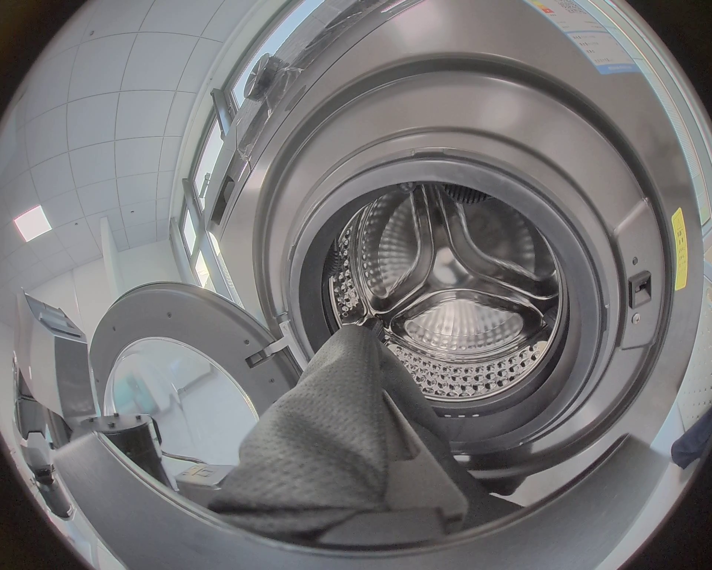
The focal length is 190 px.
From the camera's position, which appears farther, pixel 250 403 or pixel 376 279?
pixel 376 279

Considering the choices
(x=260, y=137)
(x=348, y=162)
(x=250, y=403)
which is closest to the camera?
(x=348, y=162)

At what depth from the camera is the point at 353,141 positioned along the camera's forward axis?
13.3 centimetres

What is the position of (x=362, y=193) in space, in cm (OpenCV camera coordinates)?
(0.5, -6.9, 13.9)

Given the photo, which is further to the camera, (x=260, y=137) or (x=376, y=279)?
(x=376, y=279)

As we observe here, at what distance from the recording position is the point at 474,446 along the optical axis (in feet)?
0.506

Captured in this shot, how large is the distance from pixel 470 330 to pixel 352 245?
36.6 centimetres

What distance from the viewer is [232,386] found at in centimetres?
23.1

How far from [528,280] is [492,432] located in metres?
0.307

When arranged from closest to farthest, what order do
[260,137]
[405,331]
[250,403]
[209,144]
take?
[260,137] → [250,403] → [405,331] → [209,144]

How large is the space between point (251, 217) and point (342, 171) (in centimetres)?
15.0

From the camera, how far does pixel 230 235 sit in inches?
10.94

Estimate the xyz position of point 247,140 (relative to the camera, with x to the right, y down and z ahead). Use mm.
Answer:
(-130, -171, 178)

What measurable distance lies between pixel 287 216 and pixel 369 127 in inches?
4.98

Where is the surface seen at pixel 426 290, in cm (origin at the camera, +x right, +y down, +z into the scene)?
(16.6, 1.6, 44.0)

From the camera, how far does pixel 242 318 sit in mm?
256

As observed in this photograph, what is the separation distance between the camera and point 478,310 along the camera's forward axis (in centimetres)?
38.8

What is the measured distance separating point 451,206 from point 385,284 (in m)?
0.252

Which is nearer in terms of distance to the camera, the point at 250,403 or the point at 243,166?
the point at 243,166

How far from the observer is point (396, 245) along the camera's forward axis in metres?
0.465

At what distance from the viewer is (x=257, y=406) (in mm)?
236

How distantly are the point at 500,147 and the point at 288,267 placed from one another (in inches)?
8.86

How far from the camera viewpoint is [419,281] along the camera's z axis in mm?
439
